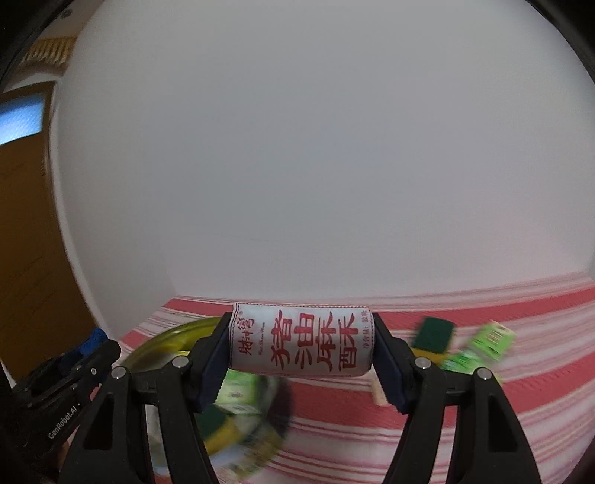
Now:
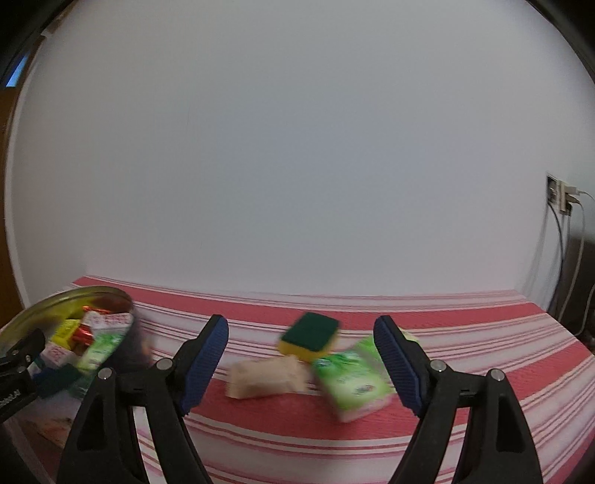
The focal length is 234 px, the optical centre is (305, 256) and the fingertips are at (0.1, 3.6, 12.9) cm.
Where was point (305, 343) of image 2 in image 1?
[432, 348]
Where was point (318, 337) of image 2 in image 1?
[440, 340]
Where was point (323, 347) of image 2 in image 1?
[445, 348]
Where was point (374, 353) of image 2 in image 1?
[484, 350]
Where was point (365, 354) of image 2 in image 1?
[479, 352]
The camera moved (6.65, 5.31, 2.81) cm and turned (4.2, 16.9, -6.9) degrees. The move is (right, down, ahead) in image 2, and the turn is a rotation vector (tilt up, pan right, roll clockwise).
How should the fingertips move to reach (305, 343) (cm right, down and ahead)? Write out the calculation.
Same point in image 1: (432, 348)
Lens distortion: too large to triangulate
Depth by eye ≈ 23.6 cm
Right of the camera ≈ -0.1 cm
Down from the camera ≈ 9.2 cm
From the fingertips = (right, down, depth) - fingertips = (-0.1, 9.2, 23.6) - (0.1, 3.6, 12.9) = (-0.2, 5.6, 10.7) cm
Between the fingers? no
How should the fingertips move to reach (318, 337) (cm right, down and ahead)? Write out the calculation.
Same point in image 1: (440, 340)
Lens distortion: too large to triangulate
Depth by eye ≈ 24.6 cm
Right of the camera ≈ 1.4 cm
Down from the camera ≈ 8.9 cm
From the fingertips = (right, down, depth) - fingertips = (1.4, 8.9, 24.6) - (0.1, 3.6, 12.9) = (1.3, 5.3, 11.7) cm
Between the fingers? no
